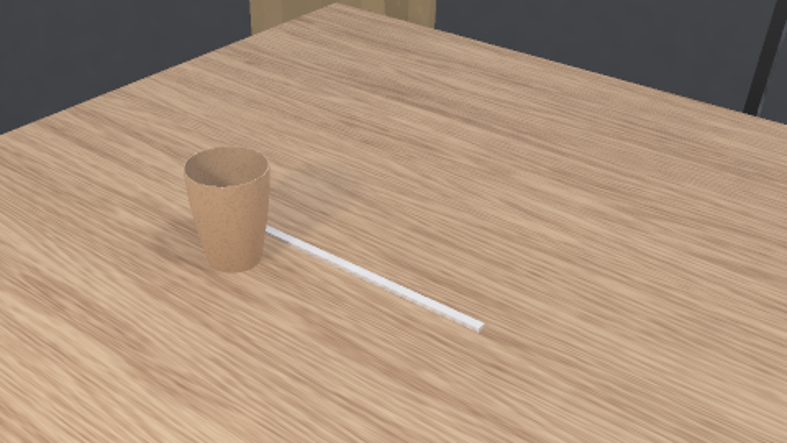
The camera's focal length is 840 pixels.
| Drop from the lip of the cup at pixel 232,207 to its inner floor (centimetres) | 10.2 centimeters |
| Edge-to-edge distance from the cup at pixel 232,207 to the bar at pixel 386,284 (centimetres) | 2.2 centimeters |
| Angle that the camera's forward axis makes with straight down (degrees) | 58 deg |
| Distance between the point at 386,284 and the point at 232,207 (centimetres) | 16.3 centimeters |
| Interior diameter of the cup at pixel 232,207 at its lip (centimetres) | 7.7 centimeters |
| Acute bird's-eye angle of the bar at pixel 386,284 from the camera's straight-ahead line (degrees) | 56 deg |
